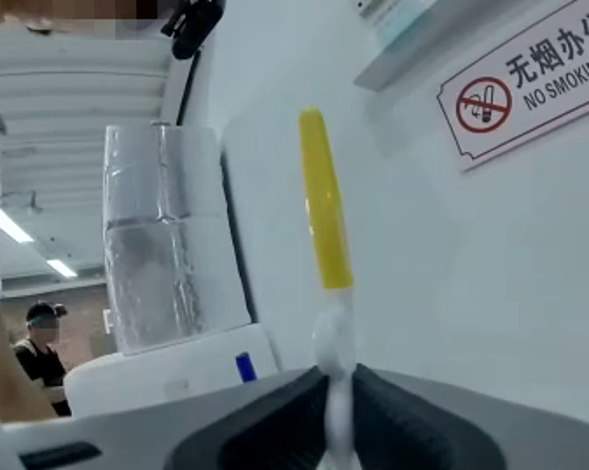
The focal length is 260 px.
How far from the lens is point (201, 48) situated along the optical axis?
128.3 centimetres

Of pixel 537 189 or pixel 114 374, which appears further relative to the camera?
pixel 114 374

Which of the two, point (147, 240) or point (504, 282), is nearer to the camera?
point (504, 282)

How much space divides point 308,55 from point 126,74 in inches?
66.53

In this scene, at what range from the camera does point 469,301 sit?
0.255m

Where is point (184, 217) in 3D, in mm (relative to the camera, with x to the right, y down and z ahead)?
(-325, -51, 769)

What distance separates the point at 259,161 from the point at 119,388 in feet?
2.074

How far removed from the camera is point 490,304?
23.3cm

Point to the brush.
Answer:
(324, 221)

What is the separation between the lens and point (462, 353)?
26.1 cm

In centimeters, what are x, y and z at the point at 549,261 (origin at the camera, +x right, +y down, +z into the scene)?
(23.9, 2.5, 17.9)

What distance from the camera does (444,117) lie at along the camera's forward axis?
26.7cm

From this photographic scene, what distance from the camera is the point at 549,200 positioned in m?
0.177

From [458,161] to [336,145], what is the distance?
22.3cm

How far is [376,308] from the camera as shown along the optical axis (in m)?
0.381

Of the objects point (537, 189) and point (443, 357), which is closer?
point (537, 189)

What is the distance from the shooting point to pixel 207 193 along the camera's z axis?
2.697 ft

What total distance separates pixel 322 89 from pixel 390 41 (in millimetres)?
201
